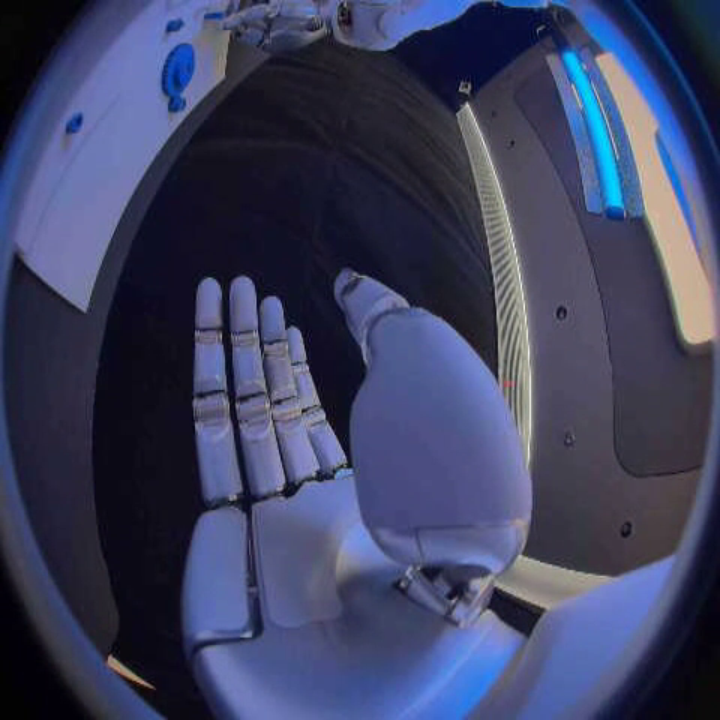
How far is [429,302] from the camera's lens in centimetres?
94.2

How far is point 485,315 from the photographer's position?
1.217 meters

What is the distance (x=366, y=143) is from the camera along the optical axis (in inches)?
34.05

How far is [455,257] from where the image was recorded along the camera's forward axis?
1115 mm

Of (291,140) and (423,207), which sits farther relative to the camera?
(423,207)

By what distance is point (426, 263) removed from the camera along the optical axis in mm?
967

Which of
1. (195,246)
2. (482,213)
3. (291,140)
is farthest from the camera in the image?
(482,213)

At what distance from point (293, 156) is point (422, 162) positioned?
92.1 cm

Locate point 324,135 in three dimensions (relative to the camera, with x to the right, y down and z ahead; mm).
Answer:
(-141, -861, 744)

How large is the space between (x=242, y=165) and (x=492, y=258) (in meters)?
1.630

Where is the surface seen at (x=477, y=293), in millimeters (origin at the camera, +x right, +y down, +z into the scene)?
(837, -360, 1203)

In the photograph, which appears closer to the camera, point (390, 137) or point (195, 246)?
point (195, 246)

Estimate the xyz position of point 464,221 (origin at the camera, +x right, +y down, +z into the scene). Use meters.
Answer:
(0.817, -0.822, 1.248)

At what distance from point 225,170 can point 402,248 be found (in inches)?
31.70

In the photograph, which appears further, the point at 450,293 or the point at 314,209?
the point at 450,293

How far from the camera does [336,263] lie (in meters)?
0.719

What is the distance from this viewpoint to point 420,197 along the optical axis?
1.023 meters

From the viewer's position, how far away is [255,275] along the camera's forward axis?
57.7cm

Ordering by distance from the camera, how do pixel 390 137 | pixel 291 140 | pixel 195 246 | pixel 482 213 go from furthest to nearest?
pixel 482 213 > pixel 390 137 > pixel 291 140 > pixel 195 246

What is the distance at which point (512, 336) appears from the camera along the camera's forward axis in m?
1.141

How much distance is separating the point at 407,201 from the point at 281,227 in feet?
2.320

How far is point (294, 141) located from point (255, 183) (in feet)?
0.911

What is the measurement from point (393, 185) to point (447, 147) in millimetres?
1110
